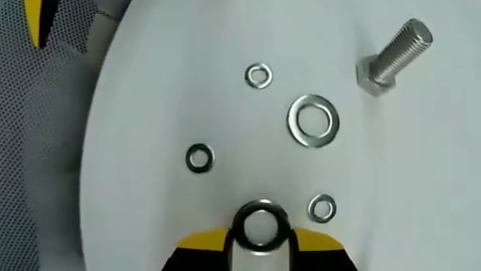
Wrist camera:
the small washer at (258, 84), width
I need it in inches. roughly 0.7 inches
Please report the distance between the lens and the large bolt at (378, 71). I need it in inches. About 4.8 inches.
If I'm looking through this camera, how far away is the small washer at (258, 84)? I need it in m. The small washer at (258, 84) sits about 0.142 meters away.
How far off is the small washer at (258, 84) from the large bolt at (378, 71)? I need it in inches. Roughly 3.4 inches.
